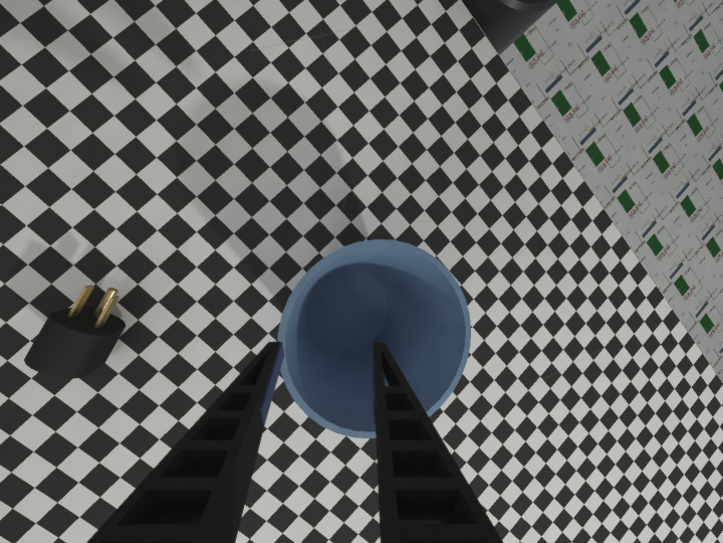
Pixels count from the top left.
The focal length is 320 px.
<question>In the wrist camera image, what side-to-side and up-down translation aligns the tool tip with the point at x=256, y=28?</question>
<answer>left: 5.2cm, up: 10.9cm</answer>
<question>If you want to line up with the point at x=183, y=14, is it a left or a right move?</question>
<answer>left</answer>
<question>2cm forward along the gripper axis — would that still leave it short of the plug at pixel x=76, y=338?</question>
<answer>yes</answer>
<question>Whether the cup at pixel x=363, y=313 is to the gripper's right.</question>
<answer>yes</answer>
<question>How far ahead of the fingertips is the cup at pixel x=363, y=313, measured along the gripper's pointing direction?</question>
<answer>9.6cm</answer>
<question>What lateral offset separates the plug at pixel x=76, y=338 from the gripper's fingertips?</question>
<answer>left: 12.4cm</answer>
<question>How far is the point at x=474, y=319 in front of your fingers, counting only the direction they point?</question>
<answer>11.3cm</answer>
